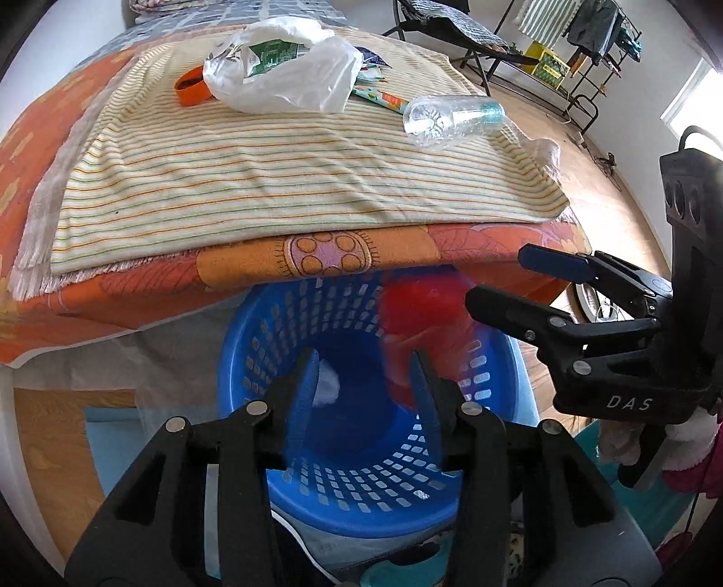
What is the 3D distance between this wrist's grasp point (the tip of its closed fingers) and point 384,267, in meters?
0.07

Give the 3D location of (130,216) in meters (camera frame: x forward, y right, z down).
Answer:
(0.136, -0.157, -0.046)

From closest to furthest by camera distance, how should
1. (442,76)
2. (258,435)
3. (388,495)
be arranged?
(258,435) < (388,495) < (442,76)

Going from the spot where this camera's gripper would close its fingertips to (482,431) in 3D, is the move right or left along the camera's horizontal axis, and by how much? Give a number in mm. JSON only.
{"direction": "right", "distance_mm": 33}

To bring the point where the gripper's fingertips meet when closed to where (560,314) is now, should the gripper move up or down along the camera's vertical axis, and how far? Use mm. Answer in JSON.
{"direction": "up", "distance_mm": 22}

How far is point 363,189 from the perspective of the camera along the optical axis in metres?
0.19

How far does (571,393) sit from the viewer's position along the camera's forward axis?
6.8cm

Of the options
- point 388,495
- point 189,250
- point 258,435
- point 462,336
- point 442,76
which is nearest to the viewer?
point 258,435

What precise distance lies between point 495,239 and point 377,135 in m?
0.14

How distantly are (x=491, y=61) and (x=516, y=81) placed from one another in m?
0.63

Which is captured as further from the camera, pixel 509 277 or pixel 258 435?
pixel 509 277

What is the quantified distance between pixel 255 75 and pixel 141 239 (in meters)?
0.21

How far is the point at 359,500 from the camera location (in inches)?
7.54

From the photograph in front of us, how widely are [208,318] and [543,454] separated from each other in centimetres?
47.3

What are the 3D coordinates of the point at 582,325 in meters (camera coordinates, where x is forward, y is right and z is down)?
(0.086, 0.089, 0.016)

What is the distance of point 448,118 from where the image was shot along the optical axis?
0.738ft

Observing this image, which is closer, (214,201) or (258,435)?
(258,435)

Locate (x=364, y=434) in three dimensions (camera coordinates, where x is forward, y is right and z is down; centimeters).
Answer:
(36.0, 0.3, 21.6)

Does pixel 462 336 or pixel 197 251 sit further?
pixel 462 336

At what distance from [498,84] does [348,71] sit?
2.06 meters

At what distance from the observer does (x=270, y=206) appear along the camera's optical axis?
16.7 cm

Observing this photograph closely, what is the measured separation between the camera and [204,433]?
6.6 cm

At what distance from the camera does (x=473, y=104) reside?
9.75 inches

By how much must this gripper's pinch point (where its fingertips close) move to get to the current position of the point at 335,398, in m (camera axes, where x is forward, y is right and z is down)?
(0.240, -0.039, 0.125)

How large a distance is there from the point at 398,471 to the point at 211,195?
327 millimetres

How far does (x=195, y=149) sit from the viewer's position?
0.17 metres

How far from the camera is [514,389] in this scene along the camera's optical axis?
0.21m
